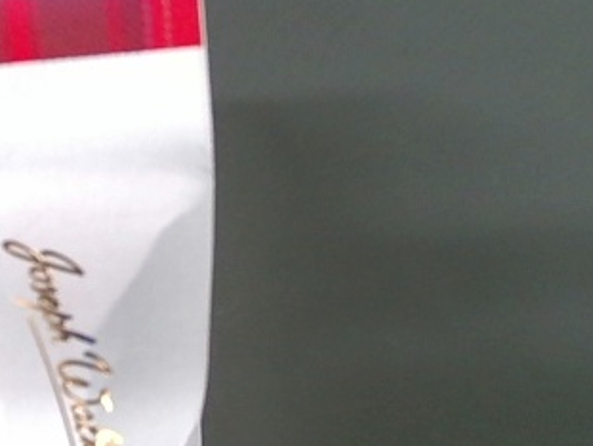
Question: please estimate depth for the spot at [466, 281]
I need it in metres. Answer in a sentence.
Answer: The range from the camera to the spot at [466, 281] is 0.298 m.

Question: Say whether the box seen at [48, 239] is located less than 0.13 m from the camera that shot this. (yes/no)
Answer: yes

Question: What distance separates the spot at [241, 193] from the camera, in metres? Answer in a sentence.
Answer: Judging by eye, the spot at [241, 193] is 0.279 m from the camera.

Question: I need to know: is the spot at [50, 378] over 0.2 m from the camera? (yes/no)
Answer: no

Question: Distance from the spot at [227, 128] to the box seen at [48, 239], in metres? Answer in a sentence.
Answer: A string stretched from the box seen at [48, 239] to the spot at [227, 128] would measure 0.190 m.

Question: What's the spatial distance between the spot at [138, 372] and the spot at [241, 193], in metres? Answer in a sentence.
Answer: The segment joining the spot at [138, 372] and the spot at [241, 193] has a length of 0.187 m.

